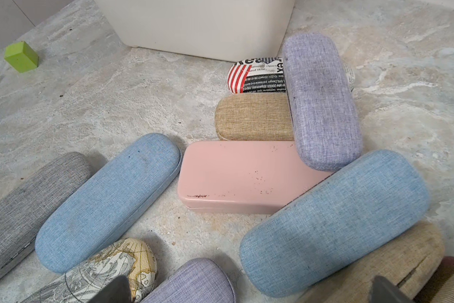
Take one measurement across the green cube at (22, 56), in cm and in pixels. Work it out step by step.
True span ≈ 4.2 cm
Opposite edges: (12, 66), (31, 48)
Span in pixels = √((31 - 12)² + (66 - 48)²) = 26 px
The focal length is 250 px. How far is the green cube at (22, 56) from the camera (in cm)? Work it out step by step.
Depth = focal length × true span / span in pixels = 250 × 4.2 / 26 = 40.4 cm
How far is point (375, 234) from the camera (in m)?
0.189
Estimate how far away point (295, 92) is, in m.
0.245
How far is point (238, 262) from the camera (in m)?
0.244
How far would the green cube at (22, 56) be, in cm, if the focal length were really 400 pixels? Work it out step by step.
Depth = focal length × true span / span in pixels = 400 × 4.2 / 26 = 64.6 cm
